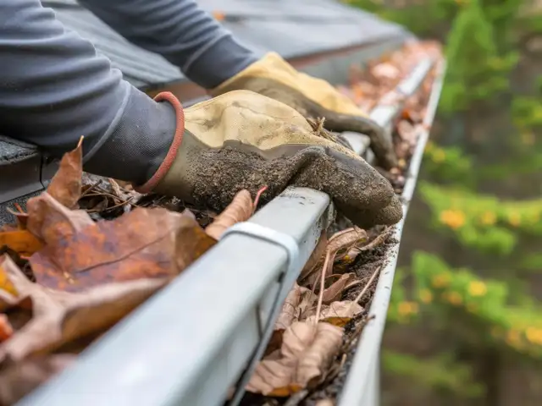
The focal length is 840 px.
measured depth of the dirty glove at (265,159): 79 cm.
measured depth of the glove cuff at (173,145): 80 cm.
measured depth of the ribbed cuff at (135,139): 79 cm.
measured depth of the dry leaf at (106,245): 63 cm.
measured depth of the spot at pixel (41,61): 74 cm.
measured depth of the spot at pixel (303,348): 66 cm.
